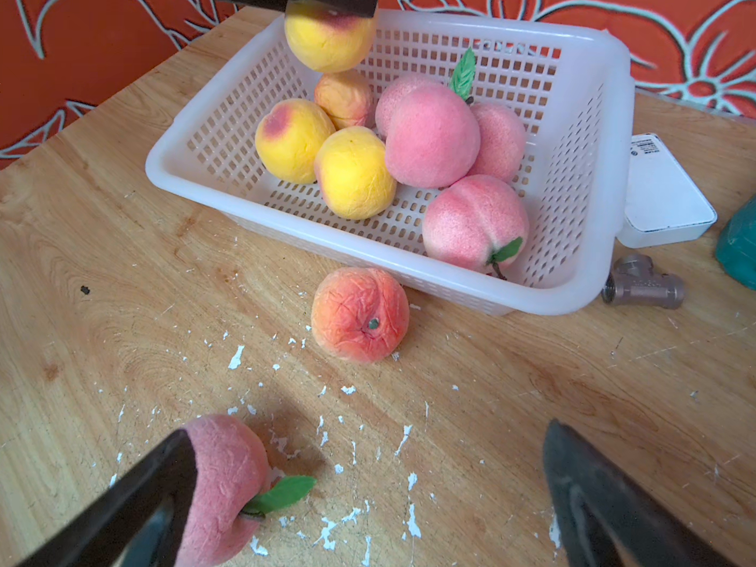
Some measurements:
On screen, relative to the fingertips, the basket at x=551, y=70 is higher.
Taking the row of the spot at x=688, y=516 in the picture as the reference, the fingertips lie above it.
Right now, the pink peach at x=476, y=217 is 19.4 centimeters from the gripper tips.
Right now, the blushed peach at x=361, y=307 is 15.2 centimeters from the gripper tips.
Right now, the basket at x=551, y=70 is 35.7 centimeters from the gripper tips.
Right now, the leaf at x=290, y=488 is 17.2 centimeters from the gripper tips.
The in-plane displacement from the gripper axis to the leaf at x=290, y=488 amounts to 5.2 centimeters to the left and 14.6 centimeters down.
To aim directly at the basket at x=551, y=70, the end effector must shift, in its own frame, up.
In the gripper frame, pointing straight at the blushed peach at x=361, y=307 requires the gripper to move down.
